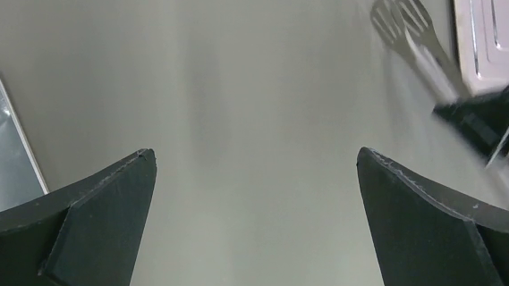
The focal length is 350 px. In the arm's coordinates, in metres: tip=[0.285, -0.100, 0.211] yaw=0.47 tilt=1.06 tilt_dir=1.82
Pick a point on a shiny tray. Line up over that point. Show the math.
Shiny tray: at (3, 178)
Where the gripper would land: (185, 161)
Gap right in the picture ≈ -0.144 m
Gap up in the picture ≈ -0.014 m
Picture right, in the arm's axes = (cos(yaw), sin(yaw)) = (cos(0.47), sin(0.47)) = (0.892, 0.453)
Picture up, in the arm's axes = (-sin(yaw), cos(yaw)) = (-0.453, 0.892)
Move = gap right × picture right + gap up × picture up = -0.144 × (0.892, 0.453) + (-0.014) × (-0.453, 0.892) = (-0.122, -0.078) m
Target = tip + move = (0.285, -0.100) + (-0.122, -0.078) = (0.163, -0.178) m
Distance to move = √((-0.122)² + (-0.078)²) = 0.145 m
Lined up to begin with (within 0.02 m)? 0.145 ≥ 0.02, so no
